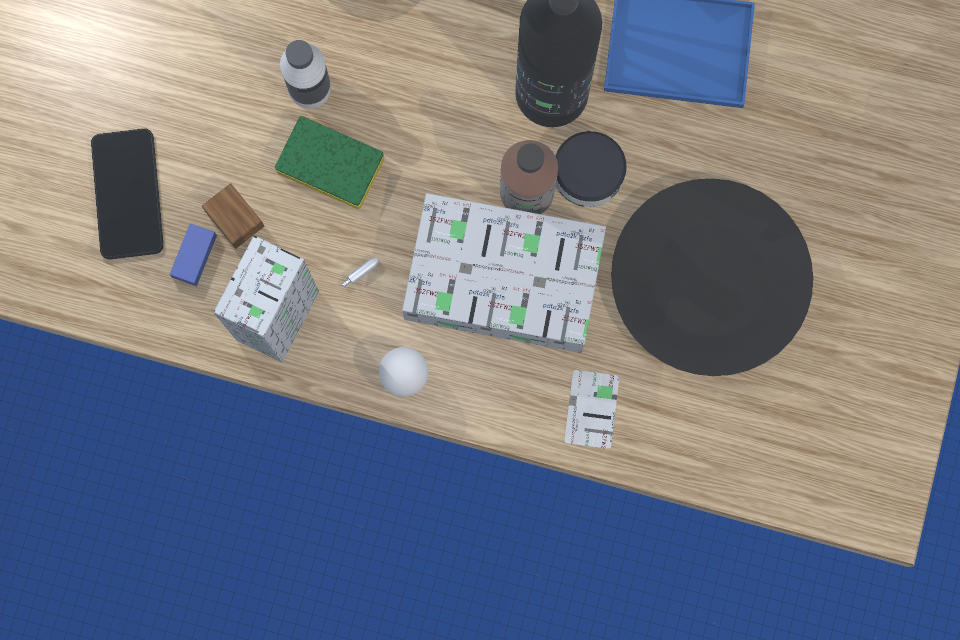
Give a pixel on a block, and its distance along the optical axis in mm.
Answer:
(233, 216), 1982 mm

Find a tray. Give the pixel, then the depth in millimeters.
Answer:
(681, 50), 2045 millimeters

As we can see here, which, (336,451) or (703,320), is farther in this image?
(336,451)

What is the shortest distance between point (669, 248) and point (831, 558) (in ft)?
2.58

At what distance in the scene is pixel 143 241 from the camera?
2.00 metres

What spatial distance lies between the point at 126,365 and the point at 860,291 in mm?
1178

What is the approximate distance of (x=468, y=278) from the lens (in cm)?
193.7

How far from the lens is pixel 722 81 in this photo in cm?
203.8

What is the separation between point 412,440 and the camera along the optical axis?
8.546 ft

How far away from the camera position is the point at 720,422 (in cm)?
196.6

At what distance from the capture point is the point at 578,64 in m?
1.82

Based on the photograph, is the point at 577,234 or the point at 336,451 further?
the point at 336,451

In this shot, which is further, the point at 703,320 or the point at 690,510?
the point at 690,510

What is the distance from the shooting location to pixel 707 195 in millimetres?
1998

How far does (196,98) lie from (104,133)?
4.57 inches

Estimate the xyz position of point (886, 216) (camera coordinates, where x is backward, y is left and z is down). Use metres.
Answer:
(-2.011, -0.479, -0.122)

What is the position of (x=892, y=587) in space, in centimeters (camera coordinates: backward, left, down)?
(-256.4, -62.0, 40.2)

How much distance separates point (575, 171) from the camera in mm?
1985

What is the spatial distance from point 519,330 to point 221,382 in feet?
2.72
